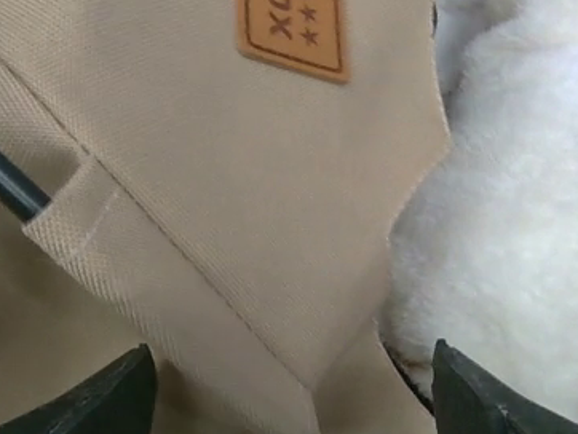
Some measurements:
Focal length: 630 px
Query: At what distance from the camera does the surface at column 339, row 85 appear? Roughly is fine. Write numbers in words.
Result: sixteen centimetres
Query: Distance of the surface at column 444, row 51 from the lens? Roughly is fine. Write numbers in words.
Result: forty-three centimetres
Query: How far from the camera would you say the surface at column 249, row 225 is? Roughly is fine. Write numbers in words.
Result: fourteen centimetres
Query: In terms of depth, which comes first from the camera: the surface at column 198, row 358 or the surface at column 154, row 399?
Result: the surface at column 198, row 358
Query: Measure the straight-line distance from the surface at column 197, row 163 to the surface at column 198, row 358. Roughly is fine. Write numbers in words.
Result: four centimetres
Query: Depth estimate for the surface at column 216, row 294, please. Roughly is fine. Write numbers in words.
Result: thirteen centimetres
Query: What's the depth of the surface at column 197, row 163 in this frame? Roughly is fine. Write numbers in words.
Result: thirteen centimetres
